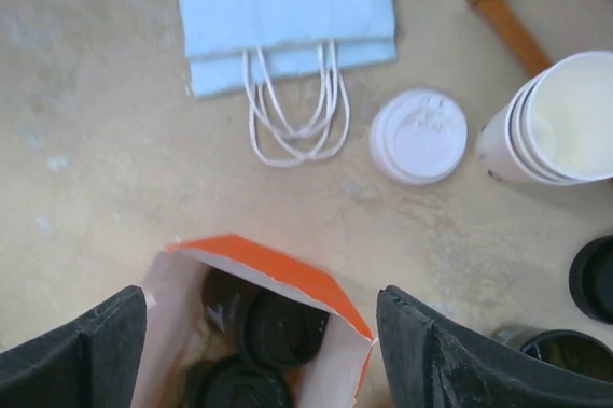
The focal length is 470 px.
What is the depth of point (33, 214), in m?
0.51
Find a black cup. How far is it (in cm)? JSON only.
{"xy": [275, 327], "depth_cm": 36.3}
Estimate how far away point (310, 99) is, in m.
0.47
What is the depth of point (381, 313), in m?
0.14
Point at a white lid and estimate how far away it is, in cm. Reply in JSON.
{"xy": [417, 136], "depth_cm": 44.0}
